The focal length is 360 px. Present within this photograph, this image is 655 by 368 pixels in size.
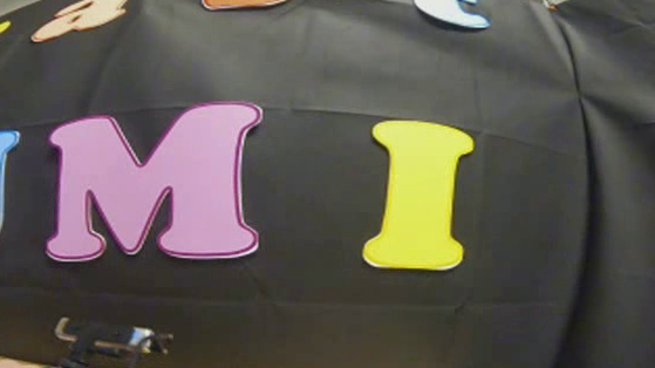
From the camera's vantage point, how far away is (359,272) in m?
0.505

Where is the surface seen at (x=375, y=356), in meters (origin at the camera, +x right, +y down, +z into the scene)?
(0.079, 0.316, 0.513)

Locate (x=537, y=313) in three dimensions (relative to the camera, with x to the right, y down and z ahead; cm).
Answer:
(39.6, 24.1, 53.7)

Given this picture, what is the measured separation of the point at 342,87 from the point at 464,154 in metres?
0.213

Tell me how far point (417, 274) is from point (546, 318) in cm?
30.6

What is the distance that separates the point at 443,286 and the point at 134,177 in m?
0.516

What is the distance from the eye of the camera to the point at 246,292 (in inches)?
19.38

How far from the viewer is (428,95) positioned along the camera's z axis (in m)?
0.519

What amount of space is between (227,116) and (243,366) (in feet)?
1.473

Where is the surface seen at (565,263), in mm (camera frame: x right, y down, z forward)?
(446, 126, 542)

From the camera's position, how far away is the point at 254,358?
1.639 feet

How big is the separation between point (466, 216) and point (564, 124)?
0.312 m

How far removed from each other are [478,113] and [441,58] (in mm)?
123

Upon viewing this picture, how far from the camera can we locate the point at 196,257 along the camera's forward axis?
484 mm

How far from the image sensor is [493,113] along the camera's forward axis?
0.531m

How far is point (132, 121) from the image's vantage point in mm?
475

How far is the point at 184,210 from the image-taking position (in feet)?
1.577

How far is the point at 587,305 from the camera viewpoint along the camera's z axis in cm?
53.6
